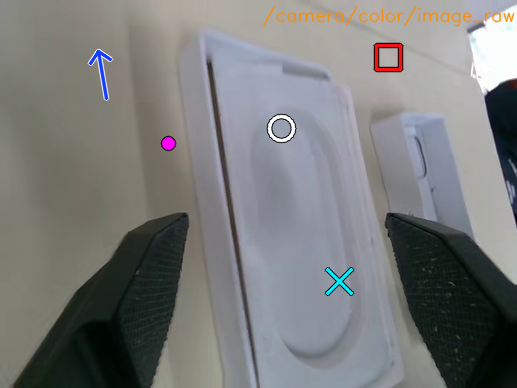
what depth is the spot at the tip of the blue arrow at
Its depth is about 121 millimetres.

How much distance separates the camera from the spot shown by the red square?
The spot shown by the red square sits about 299 millimetres away.

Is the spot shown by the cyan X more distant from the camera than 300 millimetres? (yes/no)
no

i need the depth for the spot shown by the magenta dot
Looks like 132 millimetres.

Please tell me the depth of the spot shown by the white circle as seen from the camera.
The spot shown by the white circle sits about 172 millimetres away.

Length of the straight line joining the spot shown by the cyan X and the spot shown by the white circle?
Close to 91 millimetres.

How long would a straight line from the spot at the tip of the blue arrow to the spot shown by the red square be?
Estimated: 268 millimetres.

